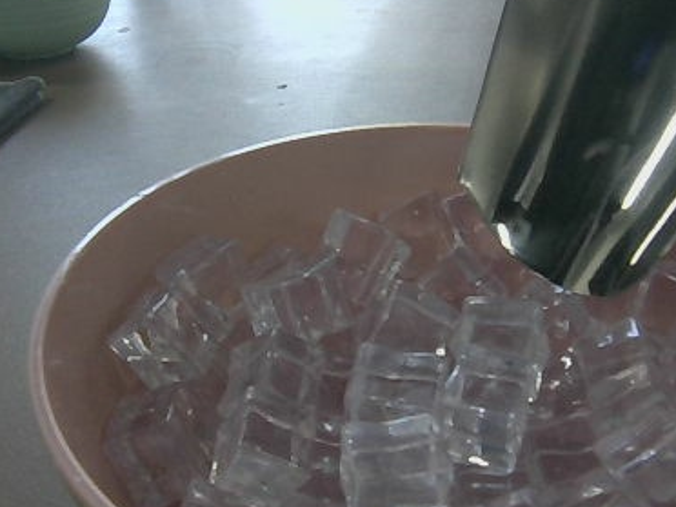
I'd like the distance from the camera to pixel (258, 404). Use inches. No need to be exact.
8 in

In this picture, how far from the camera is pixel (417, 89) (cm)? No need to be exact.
59 cm

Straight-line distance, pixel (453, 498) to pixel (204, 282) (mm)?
94 mm

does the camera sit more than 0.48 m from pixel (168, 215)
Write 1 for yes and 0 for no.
0

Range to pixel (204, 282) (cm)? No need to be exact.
24 cm

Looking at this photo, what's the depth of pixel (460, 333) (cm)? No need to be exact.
24 cm

